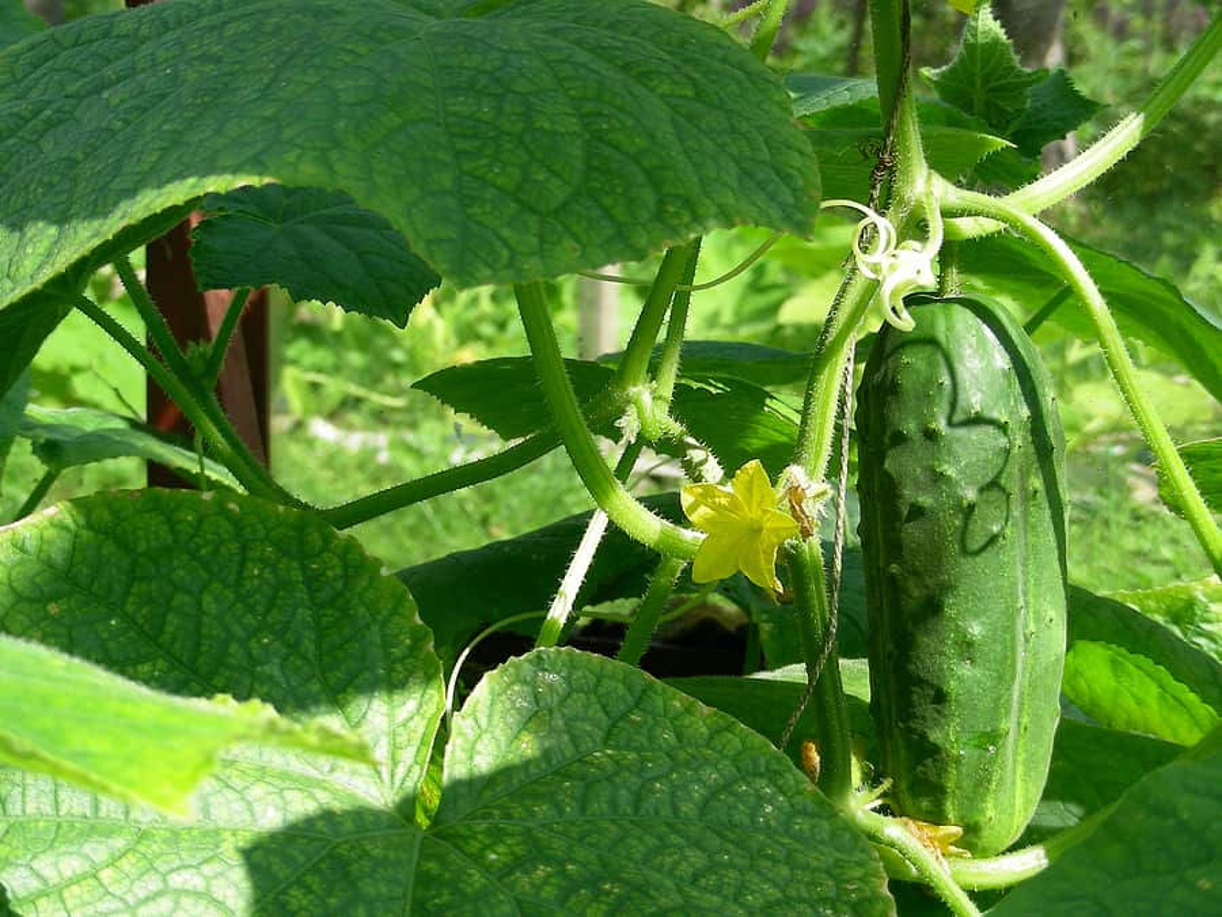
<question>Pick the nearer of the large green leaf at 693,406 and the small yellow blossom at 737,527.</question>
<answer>The small yellow blossom is in front.</answer>
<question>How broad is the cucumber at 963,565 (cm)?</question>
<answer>5 centimeters, roughly.</answer>
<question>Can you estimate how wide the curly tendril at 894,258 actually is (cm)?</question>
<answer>Looks like 2 centimeters.</answer>
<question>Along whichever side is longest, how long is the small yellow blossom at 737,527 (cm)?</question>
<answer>Estimated 3 centimeters.</answer>
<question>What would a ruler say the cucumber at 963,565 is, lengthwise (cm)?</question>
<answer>Probably 15 centimeters.</answer>
